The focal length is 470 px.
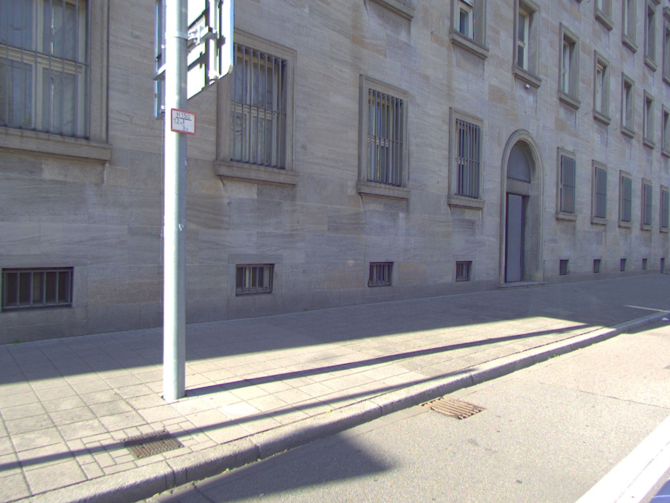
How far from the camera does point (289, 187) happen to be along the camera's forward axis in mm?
8585

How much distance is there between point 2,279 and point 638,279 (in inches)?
844

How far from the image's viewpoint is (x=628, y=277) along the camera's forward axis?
783 inches

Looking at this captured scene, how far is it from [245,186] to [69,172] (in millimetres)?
2740

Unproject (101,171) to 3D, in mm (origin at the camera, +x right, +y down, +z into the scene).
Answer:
(-3268, -1069, 6320)

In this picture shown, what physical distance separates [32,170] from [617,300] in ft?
43.5

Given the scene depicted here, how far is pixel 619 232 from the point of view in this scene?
825 inches

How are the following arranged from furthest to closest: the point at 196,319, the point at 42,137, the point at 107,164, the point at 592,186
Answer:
the point at 592,186, the point at 196,319, the point at 107,164, the point at 42,137

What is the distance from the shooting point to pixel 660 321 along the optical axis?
10.4m

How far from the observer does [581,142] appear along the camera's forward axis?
1800 centimetres

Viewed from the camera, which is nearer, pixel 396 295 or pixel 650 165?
pixel 396 295

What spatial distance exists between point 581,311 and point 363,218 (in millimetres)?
5091

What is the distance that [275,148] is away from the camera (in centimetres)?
870

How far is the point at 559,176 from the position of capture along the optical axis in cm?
1671

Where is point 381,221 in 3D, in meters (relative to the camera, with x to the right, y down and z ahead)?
(1.01, -0.63, 10.35)

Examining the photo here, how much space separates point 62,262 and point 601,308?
35.5 ft

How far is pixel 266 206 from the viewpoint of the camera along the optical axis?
8.20 metres

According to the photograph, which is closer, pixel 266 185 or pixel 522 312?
pixel 266 185

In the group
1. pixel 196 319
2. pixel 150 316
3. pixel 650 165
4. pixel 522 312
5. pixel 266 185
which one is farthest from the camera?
pixel 650 165

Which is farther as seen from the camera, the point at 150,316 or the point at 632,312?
the point at 632,312

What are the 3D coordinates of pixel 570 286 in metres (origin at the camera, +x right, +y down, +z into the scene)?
(7.45, 1.08, 15.25)

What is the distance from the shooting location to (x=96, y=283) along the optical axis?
6.30 m

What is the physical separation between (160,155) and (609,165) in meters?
19.1
